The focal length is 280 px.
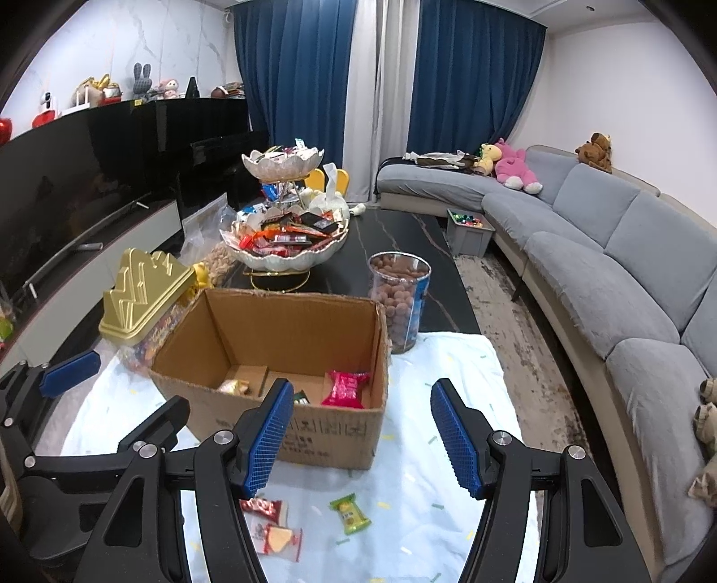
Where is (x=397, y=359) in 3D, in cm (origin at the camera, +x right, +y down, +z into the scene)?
(5.6, 8.4, 44.5)

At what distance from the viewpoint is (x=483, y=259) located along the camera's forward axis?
165.6 cm

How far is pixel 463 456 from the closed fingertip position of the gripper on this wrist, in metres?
0.065

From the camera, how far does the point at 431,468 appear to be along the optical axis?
0.977 feet

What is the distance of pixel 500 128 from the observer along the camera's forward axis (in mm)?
2011

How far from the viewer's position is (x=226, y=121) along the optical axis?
1888 millimetres

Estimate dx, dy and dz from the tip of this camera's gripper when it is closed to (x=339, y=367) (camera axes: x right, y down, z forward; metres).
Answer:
(-0.034, 0.047, 0.256)

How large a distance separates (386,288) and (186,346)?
11.05 inches

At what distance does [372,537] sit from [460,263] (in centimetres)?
158.5

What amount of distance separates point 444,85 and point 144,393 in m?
2.887

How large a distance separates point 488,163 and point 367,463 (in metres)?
2.531

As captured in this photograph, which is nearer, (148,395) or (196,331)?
(196,331)

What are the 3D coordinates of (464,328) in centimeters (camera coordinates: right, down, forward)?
(20.3, 4.1, 52.3)

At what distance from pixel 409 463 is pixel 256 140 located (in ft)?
8.546

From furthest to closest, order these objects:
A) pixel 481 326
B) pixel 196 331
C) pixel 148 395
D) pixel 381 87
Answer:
pixel 381 87 > pixel 481 326 > pixel 148 395 > pixel 196 331

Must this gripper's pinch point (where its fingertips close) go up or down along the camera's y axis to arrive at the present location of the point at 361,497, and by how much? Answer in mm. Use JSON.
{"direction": "down", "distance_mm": 183}

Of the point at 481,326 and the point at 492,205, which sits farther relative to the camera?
the point at 492,205

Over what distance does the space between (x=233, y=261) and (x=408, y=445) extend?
588 mm

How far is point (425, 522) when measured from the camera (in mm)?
241

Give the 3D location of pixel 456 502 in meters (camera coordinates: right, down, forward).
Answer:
(0.113, 0.233, 0.259)

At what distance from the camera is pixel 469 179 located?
69.21 inches

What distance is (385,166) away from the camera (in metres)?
1.917

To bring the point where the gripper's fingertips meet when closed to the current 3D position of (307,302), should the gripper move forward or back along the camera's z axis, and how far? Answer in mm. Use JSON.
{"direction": "forward", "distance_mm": 193}

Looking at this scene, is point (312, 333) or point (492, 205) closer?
point (312, 333)

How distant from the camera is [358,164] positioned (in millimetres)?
2329

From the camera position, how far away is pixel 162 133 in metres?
1.177

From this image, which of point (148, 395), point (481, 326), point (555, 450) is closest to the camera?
point (148, 395)
